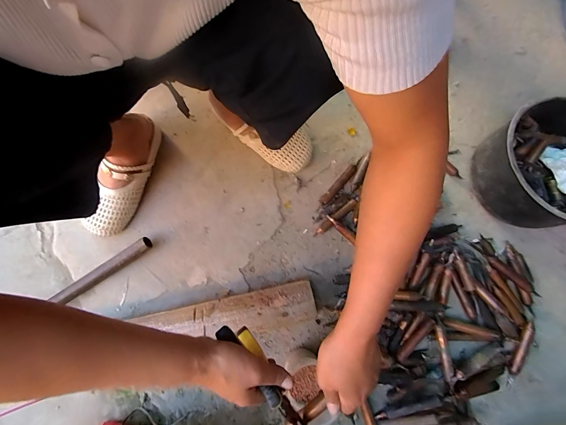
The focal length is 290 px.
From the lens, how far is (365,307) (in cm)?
30.6

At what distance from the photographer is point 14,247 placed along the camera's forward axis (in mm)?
602

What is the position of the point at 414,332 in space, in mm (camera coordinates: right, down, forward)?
(251, 228, 560)

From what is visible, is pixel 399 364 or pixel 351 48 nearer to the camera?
pixel 351 48

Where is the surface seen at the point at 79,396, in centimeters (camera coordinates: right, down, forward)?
(-40.3, 36.4, 57.7)

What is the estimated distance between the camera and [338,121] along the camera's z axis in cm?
65.2

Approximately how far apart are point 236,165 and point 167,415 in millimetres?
491

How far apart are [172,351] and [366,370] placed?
8.16 inches

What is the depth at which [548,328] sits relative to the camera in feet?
1.874

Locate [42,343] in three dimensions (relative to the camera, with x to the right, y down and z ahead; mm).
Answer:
(-192, 104, 232)

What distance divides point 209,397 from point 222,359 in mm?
311

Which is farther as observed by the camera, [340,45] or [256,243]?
[256,243]

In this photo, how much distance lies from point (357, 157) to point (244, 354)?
46.1 centimetres

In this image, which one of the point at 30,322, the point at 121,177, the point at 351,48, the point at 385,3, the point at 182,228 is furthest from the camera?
the point at 182,228

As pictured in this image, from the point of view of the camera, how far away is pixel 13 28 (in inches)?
6.76

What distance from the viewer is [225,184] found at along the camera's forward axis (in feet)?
1.983

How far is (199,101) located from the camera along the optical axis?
2.083ft

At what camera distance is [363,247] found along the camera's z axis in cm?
30.6

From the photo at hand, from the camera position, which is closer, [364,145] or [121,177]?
[121,177]

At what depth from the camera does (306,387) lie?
475 mm

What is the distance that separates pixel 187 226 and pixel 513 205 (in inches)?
24.00

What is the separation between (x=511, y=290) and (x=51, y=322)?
0.721 metres

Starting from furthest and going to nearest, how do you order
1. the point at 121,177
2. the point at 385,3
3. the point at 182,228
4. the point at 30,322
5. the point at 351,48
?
the point at 182,228 > the point at 121,177 > the point at 30,322 > the point at 351,48 > the point at 385,3
